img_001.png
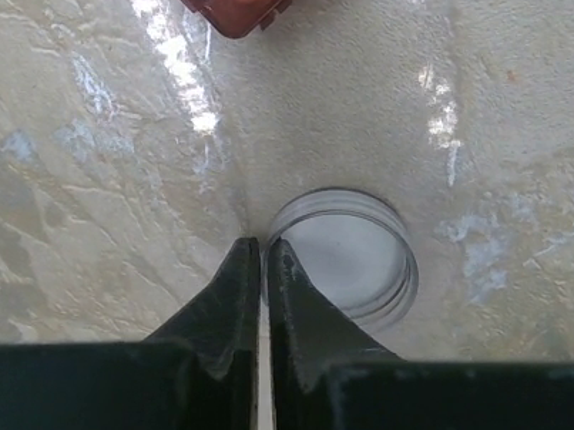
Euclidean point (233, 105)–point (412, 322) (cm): 8.2
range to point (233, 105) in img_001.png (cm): 13.7
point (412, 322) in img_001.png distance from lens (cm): 16.6
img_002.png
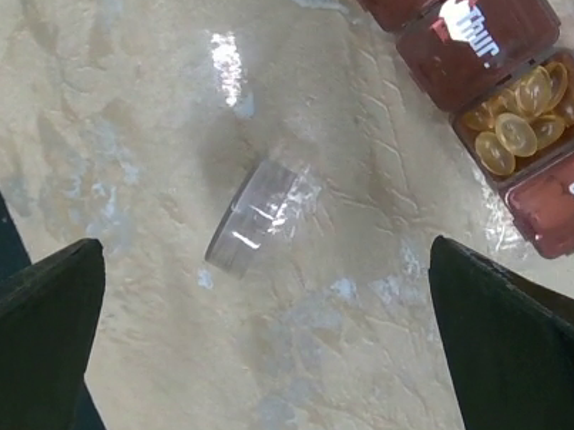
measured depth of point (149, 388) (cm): 24.5
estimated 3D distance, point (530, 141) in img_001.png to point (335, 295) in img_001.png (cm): 6.4
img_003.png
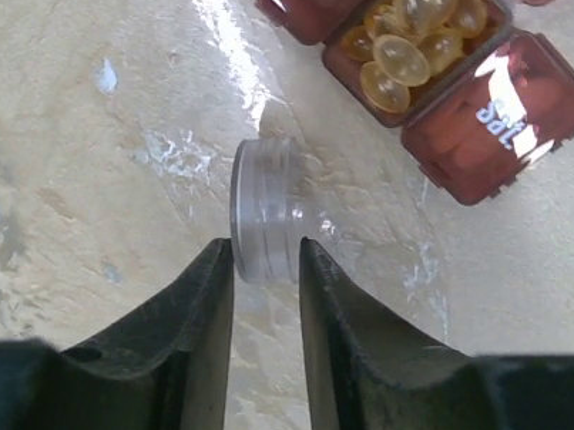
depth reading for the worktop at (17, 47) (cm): 16.4
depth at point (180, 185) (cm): 17.7
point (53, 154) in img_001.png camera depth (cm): 14.4
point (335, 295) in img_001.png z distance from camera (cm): 15.6
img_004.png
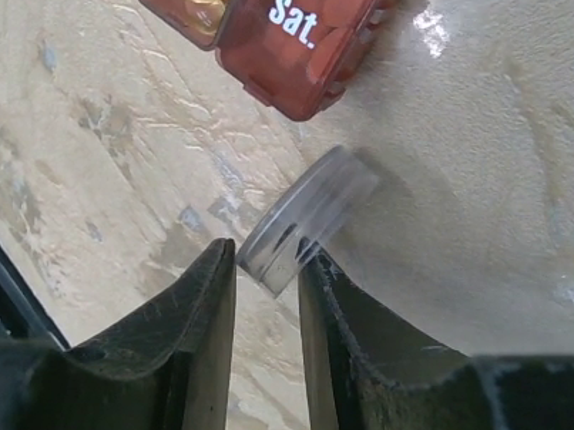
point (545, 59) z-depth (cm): 11.7
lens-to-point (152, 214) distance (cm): 20.0
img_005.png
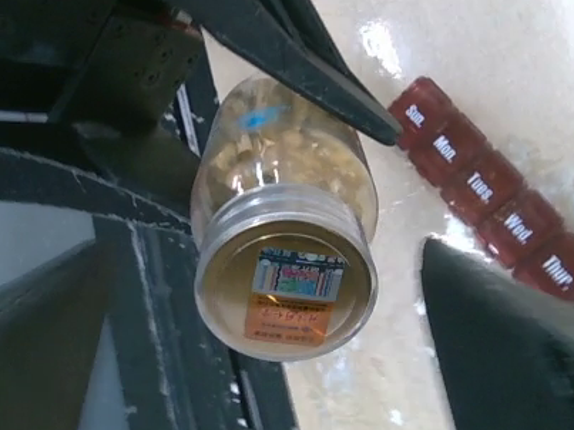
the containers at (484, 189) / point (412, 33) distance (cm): 11.3
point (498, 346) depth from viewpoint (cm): 10.1
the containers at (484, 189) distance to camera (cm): 30.1
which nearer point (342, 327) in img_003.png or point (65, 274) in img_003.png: point (342, 327) in img_003.png
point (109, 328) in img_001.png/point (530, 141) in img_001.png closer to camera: point (530, 141) in img_001.png
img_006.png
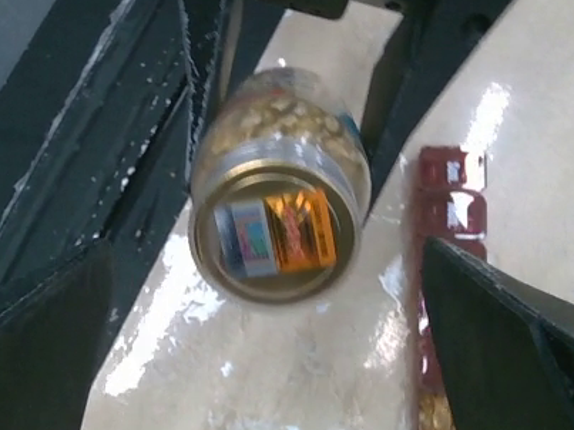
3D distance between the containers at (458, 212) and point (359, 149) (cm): 19.6
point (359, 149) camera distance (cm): 15.7
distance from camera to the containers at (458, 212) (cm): 33.4
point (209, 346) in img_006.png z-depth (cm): 35.1
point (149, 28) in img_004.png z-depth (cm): 16.4
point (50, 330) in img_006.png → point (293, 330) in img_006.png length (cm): 25.4
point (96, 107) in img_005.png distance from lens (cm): 18.2
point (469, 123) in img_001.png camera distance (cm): 13.7
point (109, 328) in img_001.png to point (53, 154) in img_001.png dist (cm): 5.7
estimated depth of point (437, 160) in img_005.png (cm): 31.5
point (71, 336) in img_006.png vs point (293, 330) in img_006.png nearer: point (71, 336) in img_006.png
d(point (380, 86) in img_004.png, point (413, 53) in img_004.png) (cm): 1.2
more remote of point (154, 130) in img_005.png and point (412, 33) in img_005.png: point (412, 33) in img_005.png
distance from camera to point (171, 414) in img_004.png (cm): 6.6
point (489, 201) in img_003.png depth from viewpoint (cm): 16.5
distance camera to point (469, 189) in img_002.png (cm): 19.4
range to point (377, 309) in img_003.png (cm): 9.6
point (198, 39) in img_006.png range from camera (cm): 16.0
